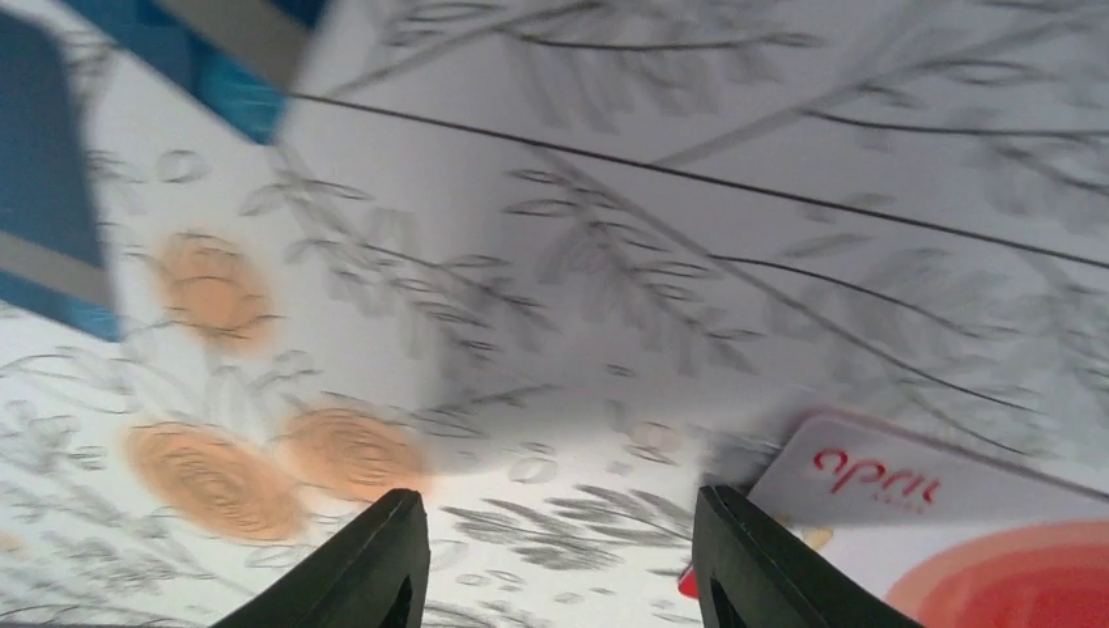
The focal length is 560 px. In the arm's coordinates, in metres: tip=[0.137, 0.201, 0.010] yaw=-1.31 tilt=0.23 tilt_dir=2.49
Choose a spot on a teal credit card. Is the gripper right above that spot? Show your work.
Teal credit card: pixel (55, 284)
Going straight down, the gripper lands at: (574, 490)
Offset right in the picture ~ -0.089 m
Offset up in the picture ~ 0.036 m
Picture right, in the arm's axes = (cos(yaw), sin(yaw)) = (cos(-1.31), sin(-1.31)) = (0.258, -0.966)
Picture up, in the arm's axes = (-sin(yaw), cos(yaw)) = (0.966, 0.258)
Move = offset right * picture right + offset up * picture up = -0.089 * (0.258, -0.966) + 0.036 * (0.966, 0.258) = (0.012, 0.095) m
Target = tip + move = (0.137, 0.201) + (0.012, 0.095) = (0.149, 0.296) m
Distance to move = sqrt(0.012**2 + 0.095**2) = 0.096 m
Lined up (within 0.02 m)? 0.096 >= 0.02, so no
